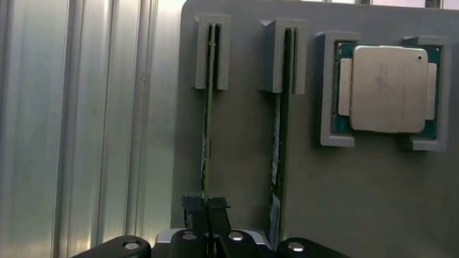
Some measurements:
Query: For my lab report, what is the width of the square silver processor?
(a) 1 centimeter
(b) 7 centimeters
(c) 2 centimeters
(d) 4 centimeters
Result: (d)
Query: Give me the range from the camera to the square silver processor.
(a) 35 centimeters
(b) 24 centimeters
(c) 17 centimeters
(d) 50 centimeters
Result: (c)
